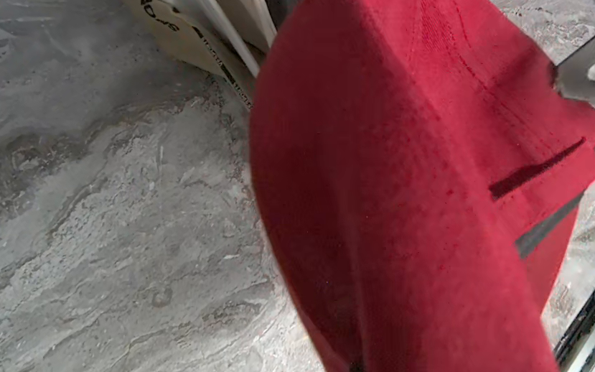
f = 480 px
Seen from the camera, the point at (x=71, y=213) lies at a depth of 38.8 cm.
Out of the point at (x=581, y=114) and the point at (x=213, y=268), the one further from the camera is the point at (x=213, y=268).
From the viewpoint of this photo, the point at (x=178, y=185) is 40.5 cm away.
Measured from the camera, the point at (x=148, y=119) is 41.3 cm away.
The estimated distance from the point at (x=71, y=213) to the point at (x=178, y=185) is 7.1 cm.
